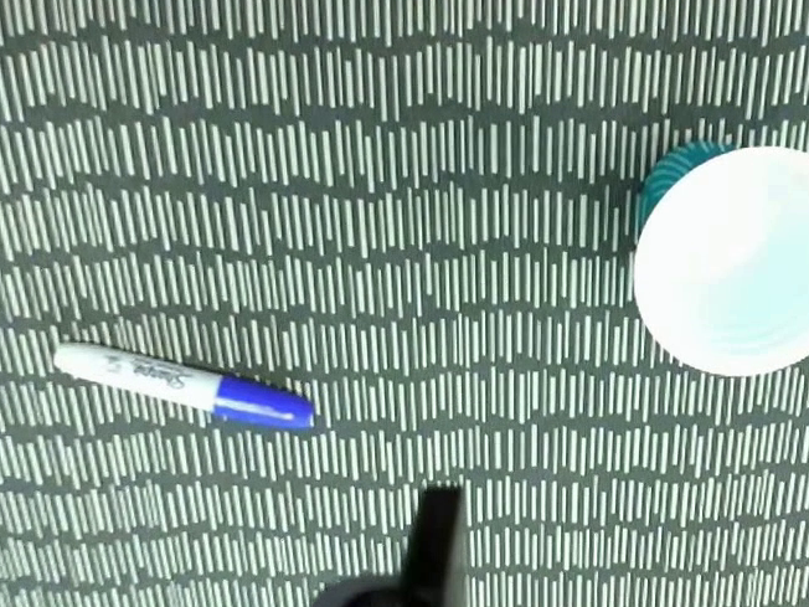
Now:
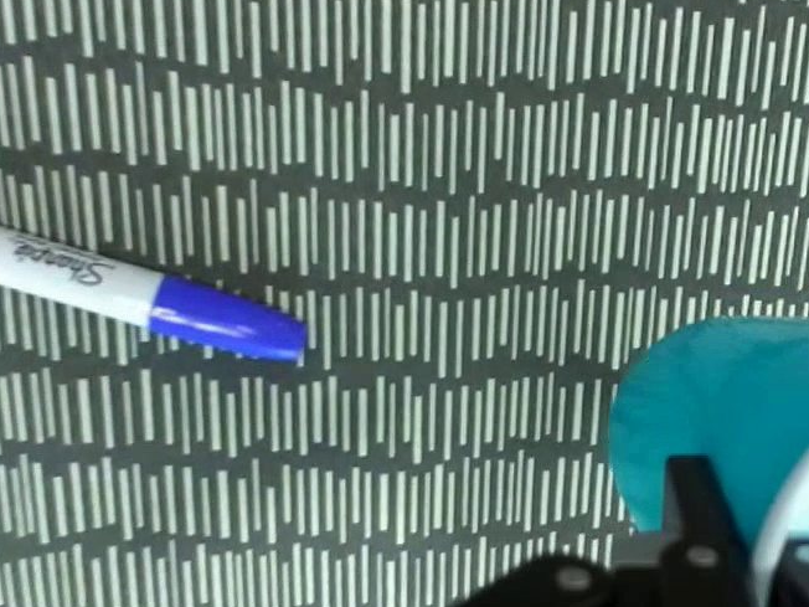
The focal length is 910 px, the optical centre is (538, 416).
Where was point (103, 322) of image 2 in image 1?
[187, 407]
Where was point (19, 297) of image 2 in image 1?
[138, 394]
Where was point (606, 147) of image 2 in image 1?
[503, 282]
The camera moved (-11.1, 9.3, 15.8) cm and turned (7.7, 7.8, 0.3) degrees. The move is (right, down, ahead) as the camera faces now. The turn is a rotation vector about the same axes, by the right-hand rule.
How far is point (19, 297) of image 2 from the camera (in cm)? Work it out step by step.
In image 1: (138, 394)
Lens distortion: small
With the camera's turn undone = (138, 394) rotated by (-7.7, -7.8, -0.3) degrees = (-23, 522)
Parallax in y = 522 - 297 = 225 px
Pixels from centre = 522 - 416 = 106 px
Depth = (focal length × move down - pixels from centre × move ahead) / parallax = (910 × 9.3 - 106 × 15.8) / 225 = (8463 - 1674.8) / 225 = 6788.2 / 225 = 30.2 cm
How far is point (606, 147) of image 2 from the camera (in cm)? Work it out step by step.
In image 1: (503, 282)
Lens distortion: small
With the camera's turn undone = (503, 282) rotated by (-7.7, -7.8, -0.3) degrees = (378, 405)
Parallax in y = 405 - 147 = 258 px
Pixels from centre = 405 - 416 = -11 px
Depth = (focal length × move down - pixels from centre × move ahead) / parallax = (910 × 9.3 - (-11) × 15.8) / 258 = (8463 - (-173.8)) / 258 = 8636.8 / 258 = 33.5 cm
